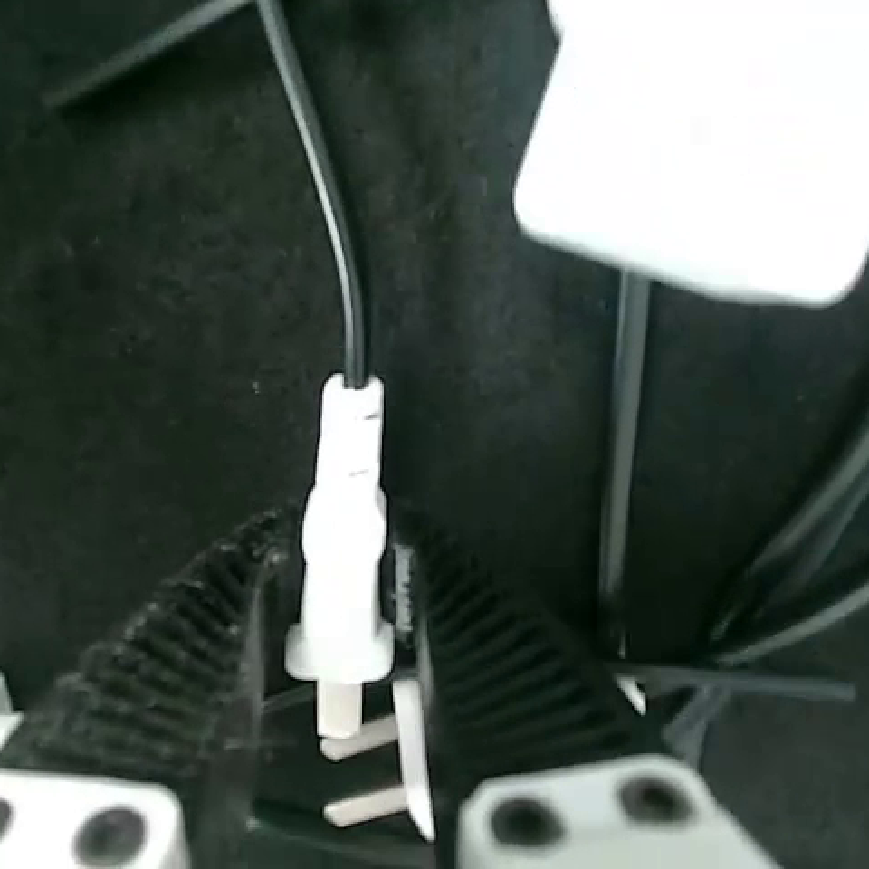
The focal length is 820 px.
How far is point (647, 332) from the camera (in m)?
0.117
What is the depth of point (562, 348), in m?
0.119
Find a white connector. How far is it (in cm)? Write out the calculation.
Location: (341, 650)
Endpoints: (340, 377), (340, 737)
Size in pixels = 737 - 377 = 360 px
True size ≈ 5.4 cm
Distance from the camera = focal length × true size / size in pixels = 820 × 5.4 / 360 = 12.3 cm
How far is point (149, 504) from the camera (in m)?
0.130
